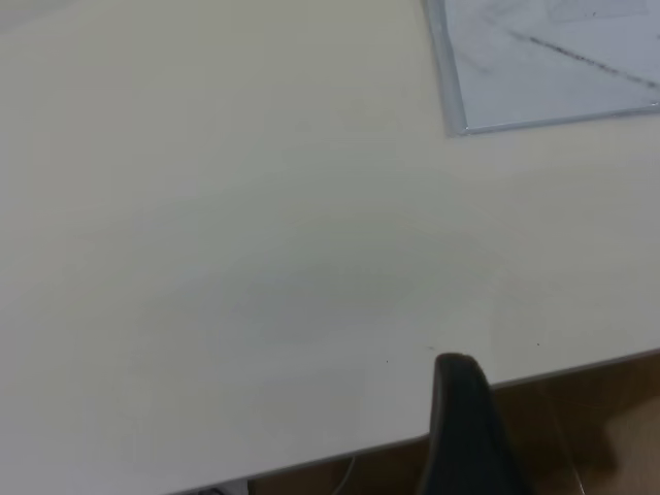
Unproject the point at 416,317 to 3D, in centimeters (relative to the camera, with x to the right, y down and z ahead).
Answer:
(6.2, 4.9, 49.4)

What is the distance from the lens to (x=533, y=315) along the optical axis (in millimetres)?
491

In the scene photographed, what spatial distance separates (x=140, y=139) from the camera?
57.1cm

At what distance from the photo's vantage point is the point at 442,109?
1.884ft

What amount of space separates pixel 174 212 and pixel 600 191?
359 mm

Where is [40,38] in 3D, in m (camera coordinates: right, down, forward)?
(-0.290, -0.212, 0.624)

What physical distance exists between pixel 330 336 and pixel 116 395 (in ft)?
0.54

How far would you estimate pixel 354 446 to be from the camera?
0.46m

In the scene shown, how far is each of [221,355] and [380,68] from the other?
11.98 inches

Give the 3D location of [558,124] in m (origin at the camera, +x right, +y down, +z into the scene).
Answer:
(0.196, -0.116, 0.563)

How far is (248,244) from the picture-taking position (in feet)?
1.72

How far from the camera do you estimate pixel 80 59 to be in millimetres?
612

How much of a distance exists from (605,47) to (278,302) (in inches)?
15.27

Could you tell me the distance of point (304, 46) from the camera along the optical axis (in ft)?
2.00

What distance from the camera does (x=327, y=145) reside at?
1.845 feet

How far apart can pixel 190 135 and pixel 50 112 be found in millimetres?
134

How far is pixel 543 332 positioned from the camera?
0.49 metres

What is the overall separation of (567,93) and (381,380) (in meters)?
0.32
